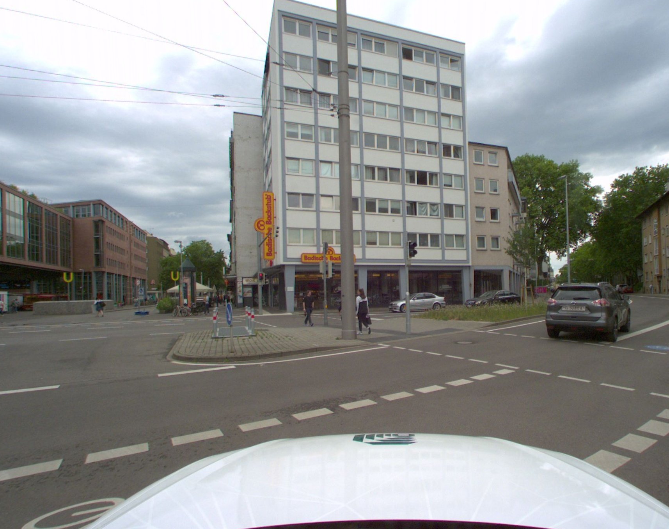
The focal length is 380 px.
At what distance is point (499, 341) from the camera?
10550 millimetres

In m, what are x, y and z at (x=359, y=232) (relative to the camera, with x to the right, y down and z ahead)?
(2.34, -2.70, 32.43)

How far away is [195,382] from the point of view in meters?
6.94

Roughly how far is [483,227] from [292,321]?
75.4 feet

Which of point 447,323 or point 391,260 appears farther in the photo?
point 391,260

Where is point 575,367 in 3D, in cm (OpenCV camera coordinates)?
(475, 199, 681)

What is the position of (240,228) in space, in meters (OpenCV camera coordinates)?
(-10.12, -3.91, 44.13)

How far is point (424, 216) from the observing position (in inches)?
1344

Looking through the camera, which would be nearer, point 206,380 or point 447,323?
point 206,380

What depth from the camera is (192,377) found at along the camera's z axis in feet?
24.7

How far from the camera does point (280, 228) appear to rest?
30.8 m

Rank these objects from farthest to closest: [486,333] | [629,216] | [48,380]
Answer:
[629,216], [486,333], [48,380]

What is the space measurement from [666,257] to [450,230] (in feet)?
120

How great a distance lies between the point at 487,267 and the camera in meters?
35.8

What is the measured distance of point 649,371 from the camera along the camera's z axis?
641 centimetres

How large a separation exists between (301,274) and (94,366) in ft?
94.7

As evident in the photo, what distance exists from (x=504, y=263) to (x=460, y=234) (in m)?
6.10

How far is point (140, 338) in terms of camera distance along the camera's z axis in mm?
16003

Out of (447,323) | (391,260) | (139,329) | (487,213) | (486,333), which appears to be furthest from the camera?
(487,213)

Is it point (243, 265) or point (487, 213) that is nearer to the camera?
point (487, 213)

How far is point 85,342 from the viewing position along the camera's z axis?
1455cm

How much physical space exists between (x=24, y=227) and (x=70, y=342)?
6037 cm

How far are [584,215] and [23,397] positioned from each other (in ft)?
250
